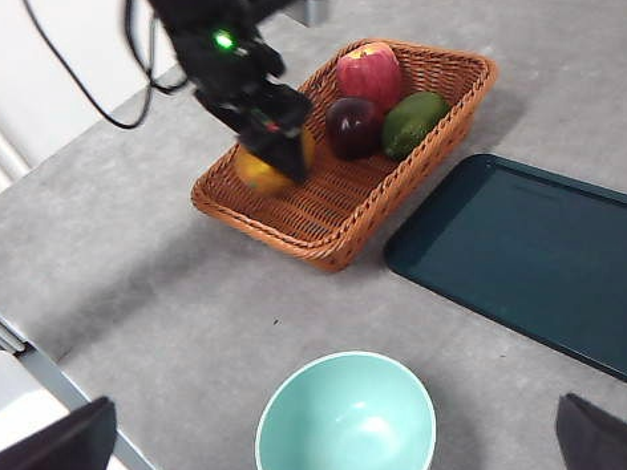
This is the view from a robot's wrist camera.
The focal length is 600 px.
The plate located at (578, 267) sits 0.41 metres from the gripper's fingertips.
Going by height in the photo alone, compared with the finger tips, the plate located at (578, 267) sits higher.
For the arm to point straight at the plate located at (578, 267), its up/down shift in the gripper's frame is 0.10 metres down.
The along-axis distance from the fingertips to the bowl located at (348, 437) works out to 0.26 metres.
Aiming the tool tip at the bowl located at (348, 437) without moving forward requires 0.01 metres right and 0.20 metres down.
